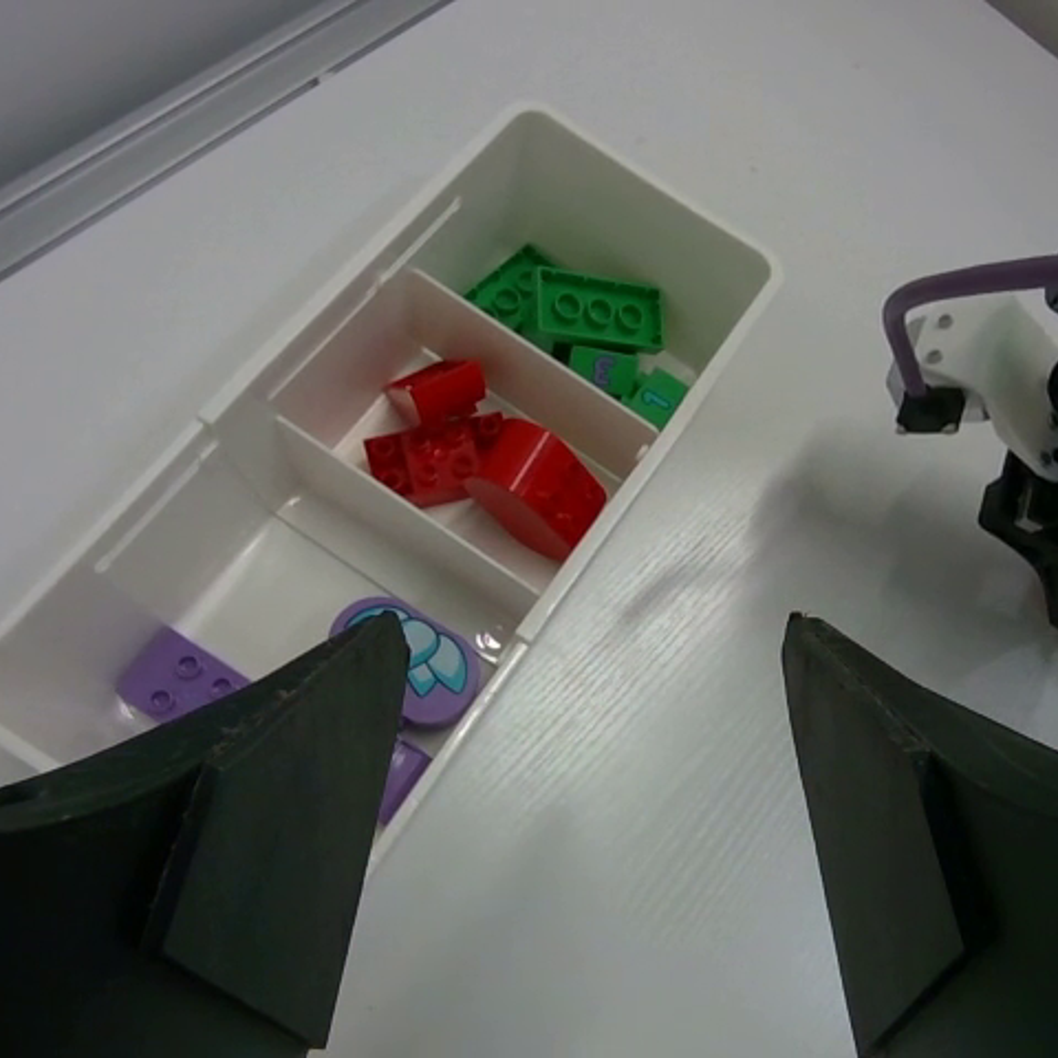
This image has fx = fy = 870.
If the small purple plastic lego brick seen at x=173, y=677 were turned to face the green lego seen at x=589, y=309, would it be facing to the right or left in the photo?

Right.

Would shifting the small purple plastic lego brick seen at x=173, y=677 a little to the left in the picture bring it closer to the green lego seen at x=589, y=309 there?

No.

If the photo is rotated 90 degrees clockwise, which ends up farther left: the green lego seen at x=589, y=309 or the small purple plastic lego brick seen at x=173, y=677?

The small purple plastic lego brick.

